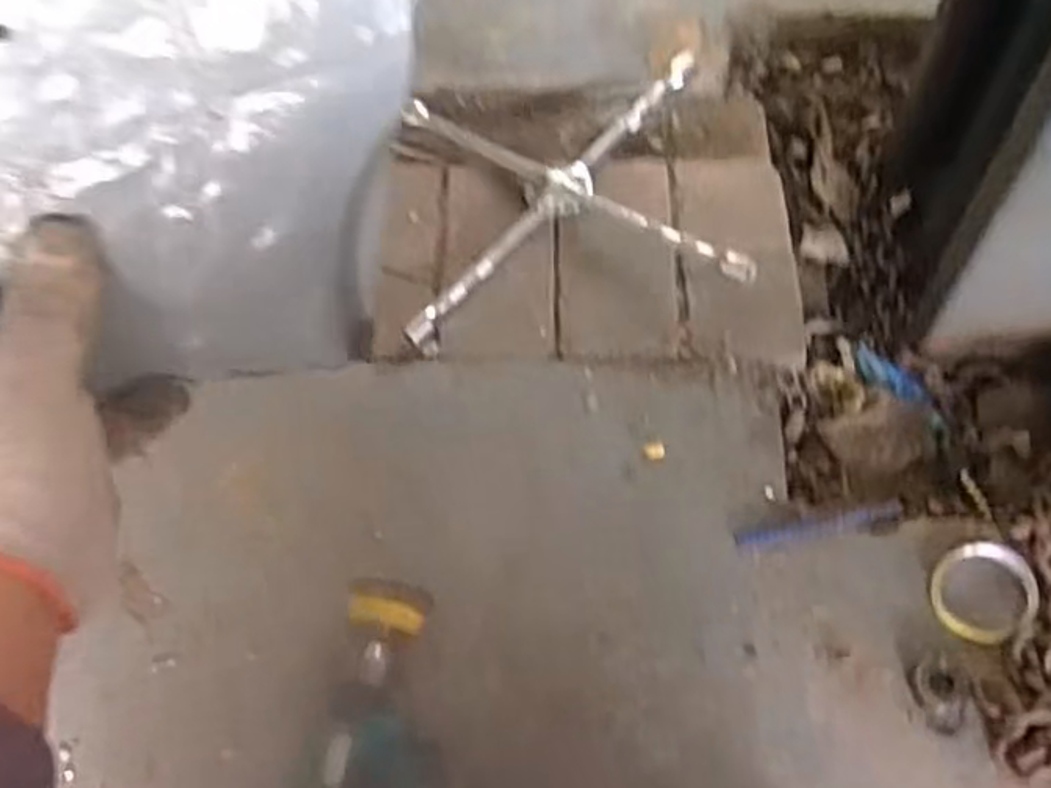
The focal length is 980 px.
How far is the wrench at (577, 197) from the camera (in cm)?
96.8
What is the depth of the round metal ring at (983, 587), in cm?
81.0
